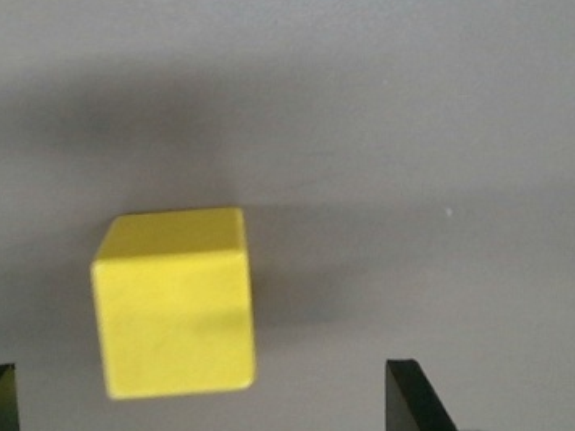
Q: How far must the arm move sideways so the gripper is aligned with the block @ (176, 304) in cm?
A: left by 1.0cm
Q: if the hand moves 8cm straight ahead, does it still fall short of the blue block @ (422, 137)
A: I can't spot any blue block.
